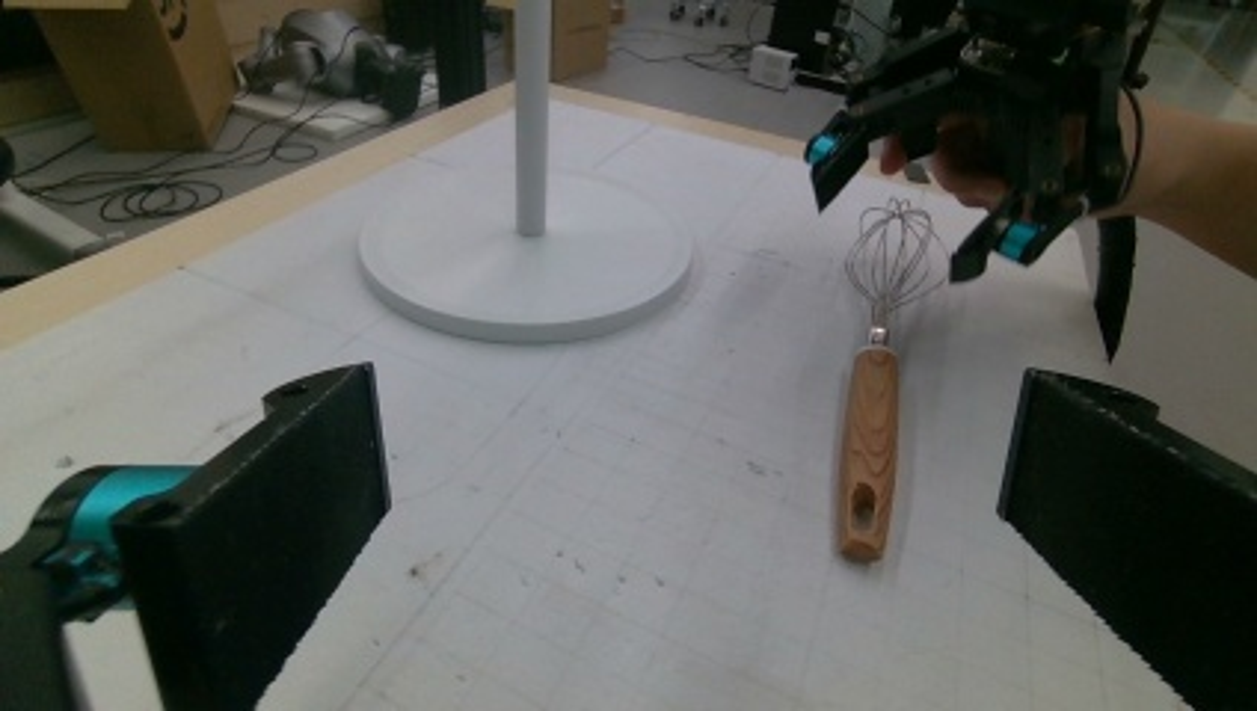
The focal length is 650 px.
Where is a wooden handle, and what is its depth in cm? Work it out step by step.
Position in the image: (867, 457)
Opposite edges: (837, 454), (896, 454)
Apparent size = 896 - 837 = 59 px
Real size ~ 2.4 cm
Distance from the camera = focal length * real size / apparent size = 650 * 2.4 / 59 = 26.4 cm
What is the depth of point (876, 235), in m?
0.489
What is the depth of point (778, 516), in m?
0.267
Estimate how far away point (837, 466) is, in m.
0.293
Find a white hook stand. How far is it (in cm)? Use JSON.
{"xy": [555, 276], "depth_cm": 37.5}
